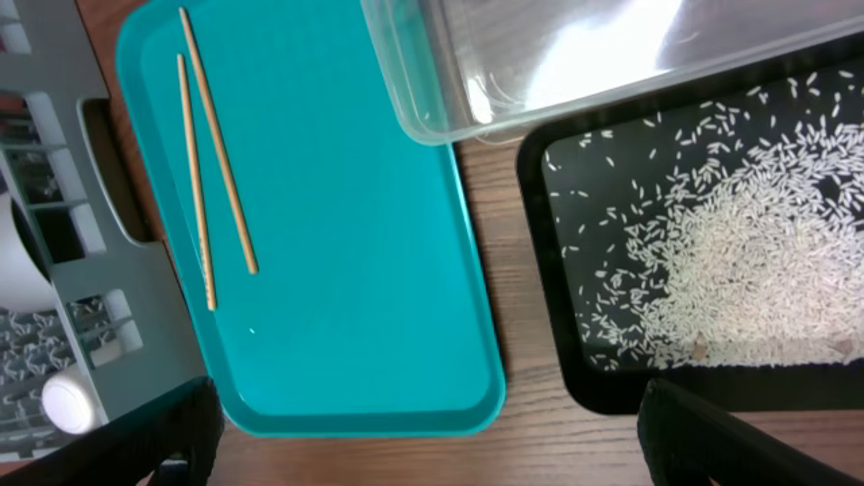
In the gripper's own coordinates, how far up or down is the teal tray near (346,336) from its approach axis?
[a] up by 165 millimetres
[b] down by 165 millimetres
b
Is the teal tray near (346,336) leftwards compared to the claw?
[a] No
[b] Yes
b
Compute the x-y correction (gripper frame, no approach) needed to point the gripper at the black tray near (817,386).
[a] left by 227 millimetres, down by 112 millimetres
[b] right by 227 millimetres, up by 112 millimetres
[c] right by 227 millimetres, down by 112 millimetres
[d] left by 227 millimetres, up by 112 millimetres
c
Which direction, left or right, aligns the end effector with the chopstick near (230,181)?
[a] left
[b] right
a
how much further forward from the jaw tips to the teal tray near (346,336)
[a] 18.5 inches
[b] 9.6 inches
b
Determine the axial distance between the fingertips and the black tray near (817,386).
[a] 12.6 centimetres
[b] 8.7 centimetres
a
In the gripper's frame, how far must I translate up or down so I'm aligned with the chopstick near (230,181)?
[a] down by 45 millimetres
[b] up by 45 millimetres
a
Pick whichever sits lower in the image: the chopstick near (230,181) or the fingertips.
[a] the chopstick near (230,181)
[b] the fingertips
b
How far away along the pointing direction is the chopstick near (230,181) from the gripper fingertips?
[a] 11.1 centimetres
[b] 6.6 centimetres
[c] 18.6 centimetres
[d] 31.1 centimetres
d
